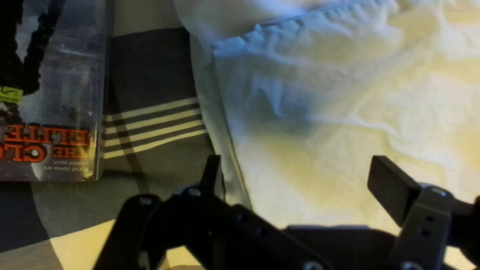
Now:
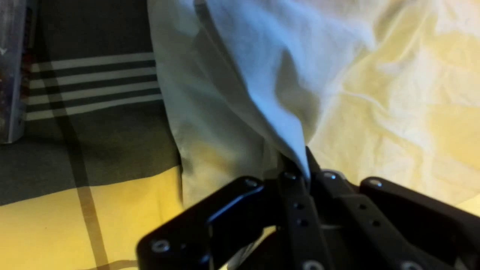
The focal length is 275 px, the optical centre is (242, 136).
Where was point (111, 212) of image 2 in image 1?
hidden
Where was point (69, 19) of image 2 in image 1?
[133, 79]
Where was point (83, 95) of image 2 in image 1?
[145, 136]
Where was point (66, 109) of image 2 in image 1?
[133, 148]
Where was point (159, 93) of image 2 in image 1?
[204, 128]
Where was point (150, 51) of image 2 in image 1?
[195, 96]
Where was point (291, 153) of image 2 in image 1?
moved
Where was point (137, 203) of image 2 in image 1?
hidden
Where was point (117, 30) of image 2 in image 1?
[169, 82]
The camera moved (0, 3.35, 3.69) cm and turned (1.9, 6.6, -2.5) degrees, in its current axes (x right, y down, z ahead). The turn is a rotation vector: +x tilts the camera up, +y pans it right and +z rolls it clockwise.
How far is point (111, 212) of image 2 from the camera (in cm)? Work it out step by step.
Same point in image 1: hidden, so can't triangulate
Depth by eye ≈ 22.0 cm
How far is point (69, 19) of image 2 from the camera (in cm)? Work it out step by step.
Same point in image 1: (133, 79)
Lens distortion: small
Without the rotation = (133, 79) rotated by (-1.9, -6.6, 2.5) degrees = (98, 80)
Disparity in y = 80 - 19 = 61 px
Pixels from centre = 80 - 136 = -56 px
Depth = (focal length × move down - pixels from centre × move ahead) / disparity = (275 × 3.35 - (-56) × 3.69) / 61 = (921.25 - (-206.64)) / 61 = 1127.89 / 61 = 18.5 cm
